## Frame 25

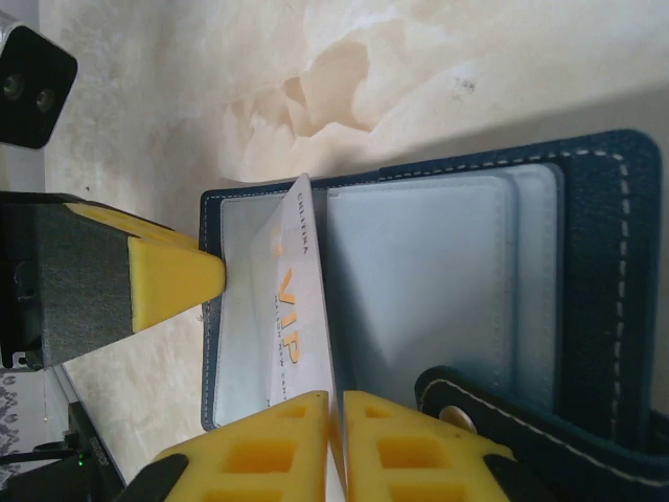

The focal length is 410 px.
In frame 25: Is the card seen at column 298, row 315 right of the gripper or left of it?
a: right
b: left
b: left
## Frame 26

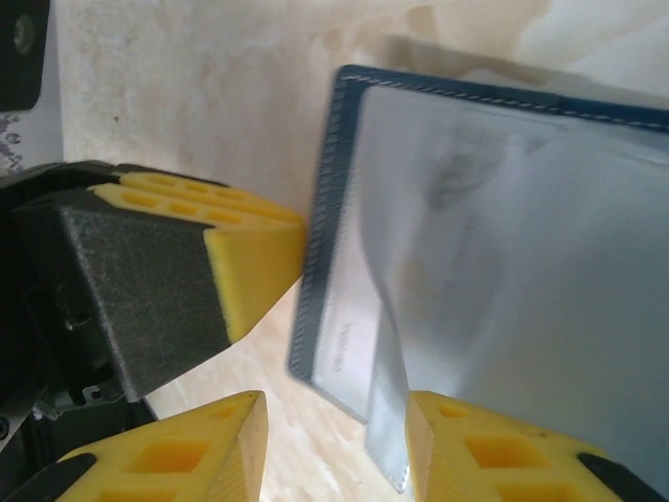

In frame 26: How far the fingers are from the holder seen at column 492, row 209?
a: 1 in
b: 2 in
b: 2 in
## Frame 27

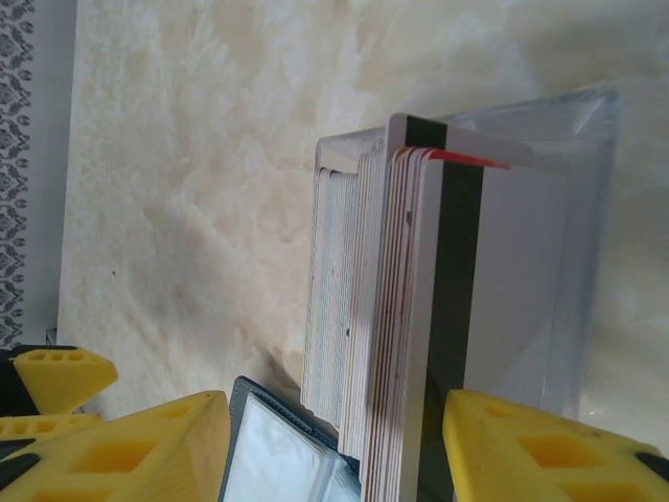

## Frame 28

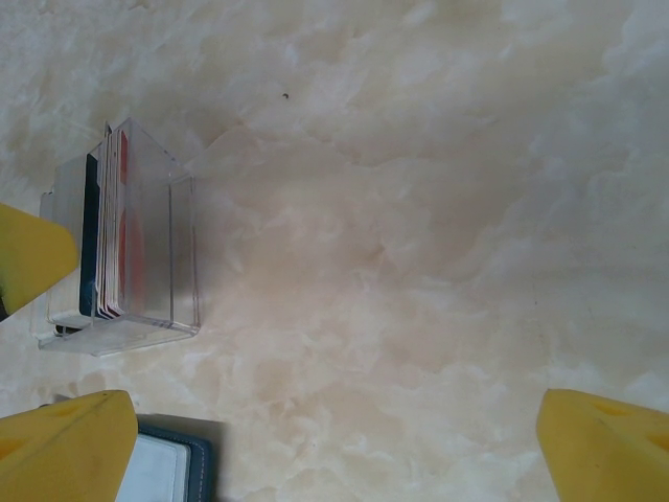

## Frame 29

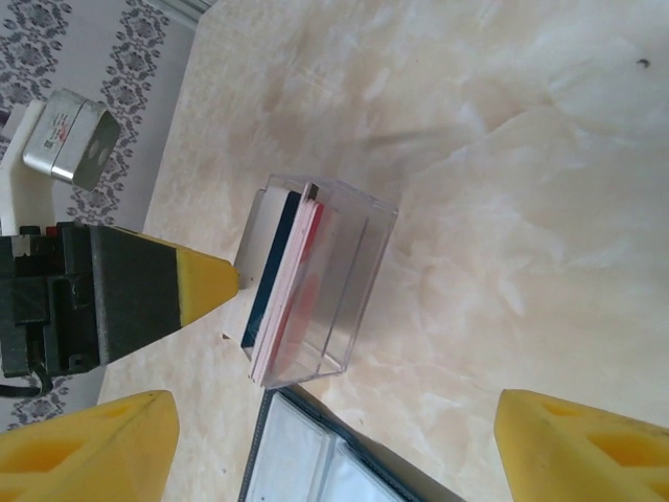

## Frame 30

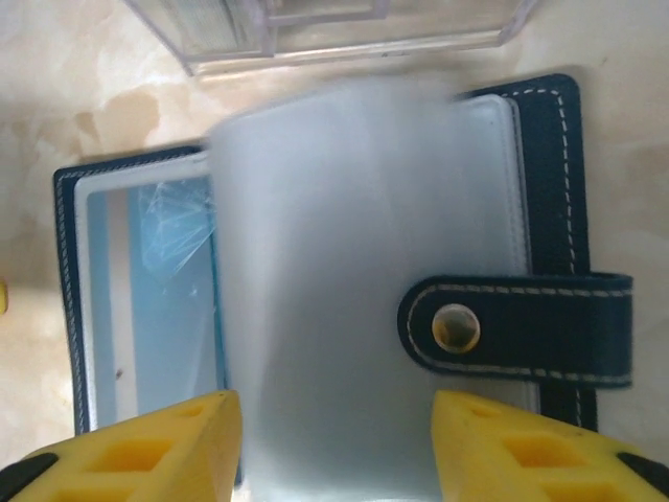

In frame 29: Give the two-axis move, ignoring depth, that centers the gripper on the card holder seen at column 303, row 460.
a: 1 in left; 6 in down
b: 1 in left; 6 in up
a: 1 in left; 6 in down
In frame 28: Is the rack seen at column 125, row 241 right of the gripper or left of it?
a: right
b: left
b: left
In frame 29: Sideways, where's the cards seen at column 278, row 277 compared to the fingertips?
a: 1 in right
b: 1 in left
b: 1 in left
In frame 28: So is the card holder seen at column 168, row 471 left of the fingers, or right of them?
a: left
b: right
a: left
